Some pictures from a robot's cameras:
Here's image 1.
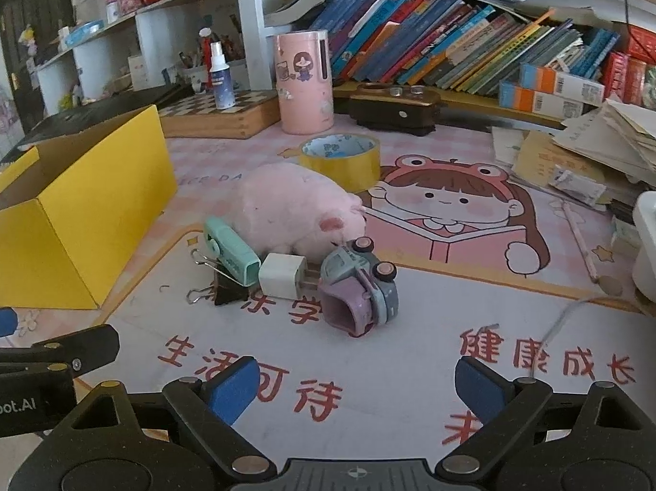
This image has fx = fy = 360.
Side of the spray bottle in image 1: left.
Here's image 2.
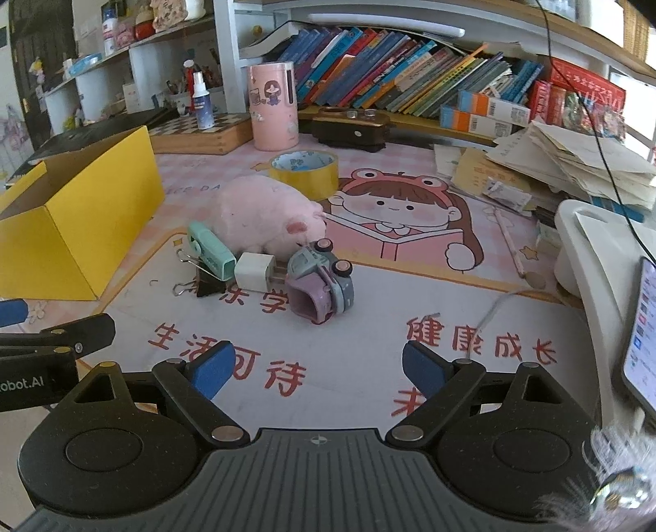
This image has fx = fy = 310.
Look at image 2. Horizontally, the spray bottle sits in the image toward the left.
